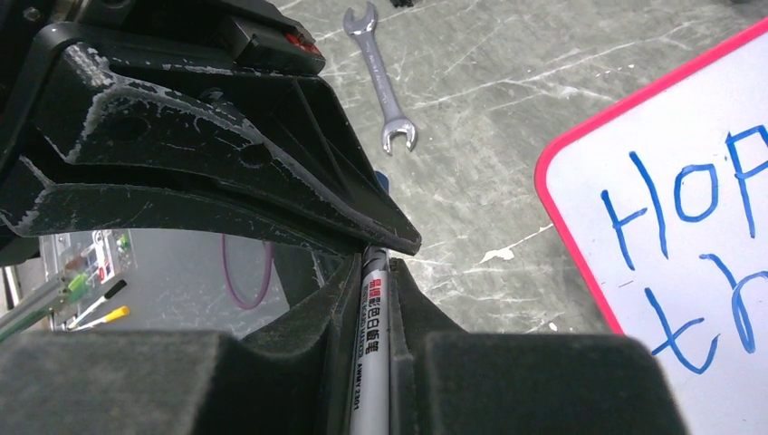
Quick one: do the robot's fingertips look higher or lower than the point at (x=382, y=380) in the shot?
The robot's fingertips are higher in the shot.
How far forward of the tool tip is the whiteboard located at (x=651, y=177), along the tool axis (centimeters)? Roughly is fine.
About 8 cm, forward only.
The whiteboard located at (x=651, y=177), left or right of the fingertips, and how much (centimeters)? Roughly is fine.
Just about 15 cm to the right.
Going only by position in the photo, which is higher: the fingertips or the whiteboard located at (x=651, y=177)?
The whiteboard located at (x=651, y=177) is higher in the photo.
